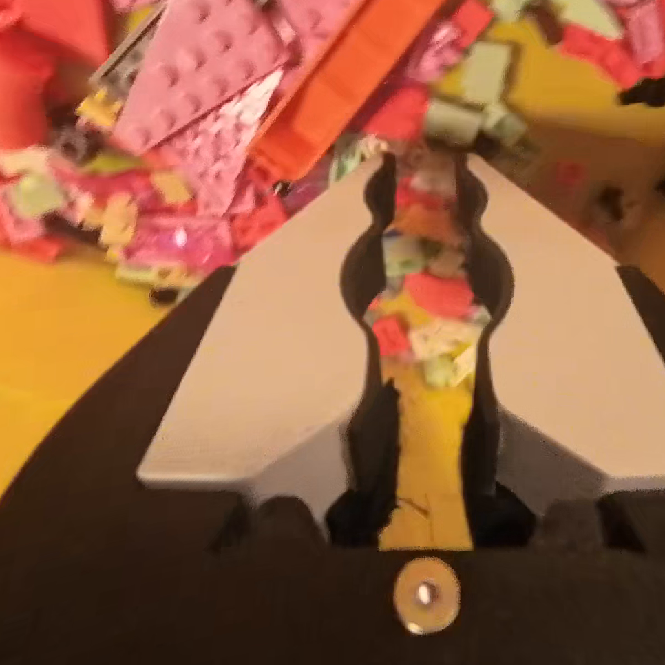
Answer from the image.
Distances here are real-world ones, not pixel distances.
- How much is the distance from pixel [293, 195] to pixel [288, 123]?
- 27 millimetres
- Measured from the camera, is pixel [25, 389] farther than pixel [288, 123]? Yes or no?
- yes
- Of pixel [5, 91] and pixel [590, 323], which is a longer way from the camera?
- pixel [5, 91]
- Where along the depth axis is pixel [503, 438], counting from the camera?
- 73 millimetres
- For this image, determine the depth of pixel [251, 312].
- 91 millimetres
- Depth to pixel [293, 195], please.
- 162 millimetres
